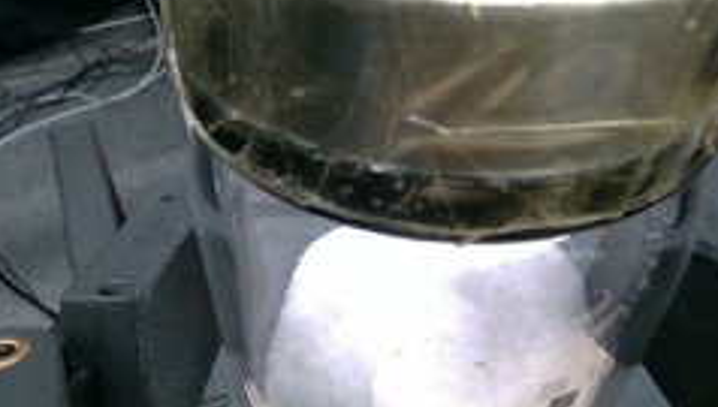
[request] The surface at x=146, y=49 and the surface at x=34, y=10: distance?
[reply] about 30.4 cm
[request] I need to know which of the surface at x=16, y=396 and the surface at x=34, y=10 is farther from the camera.
[reply] the surface at x=34, y=10
[request] If I'm looking through this camera, how far away is the surface at x=31, y=348?
[reply] about 7.0 cm
